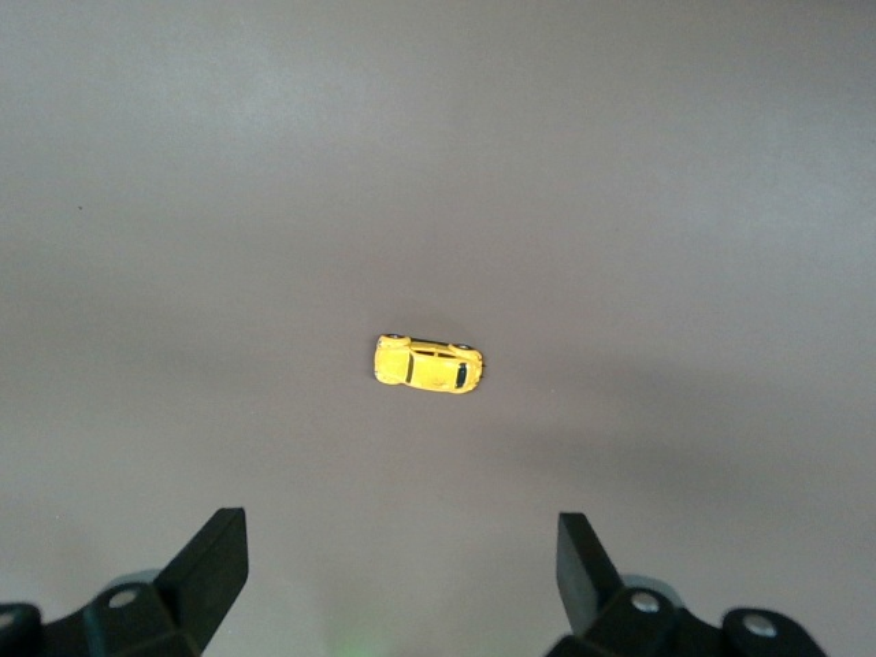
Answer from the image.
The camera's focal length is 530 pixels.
Question: With a tolerance of 3 centimeters, is the gripper pointed at the car at (429, 366)?
Answer: yes

Question: Along the gripper's axis, how far is the car at (429, 366) ahead of the jaws?
Answer: 34.2 centimeters

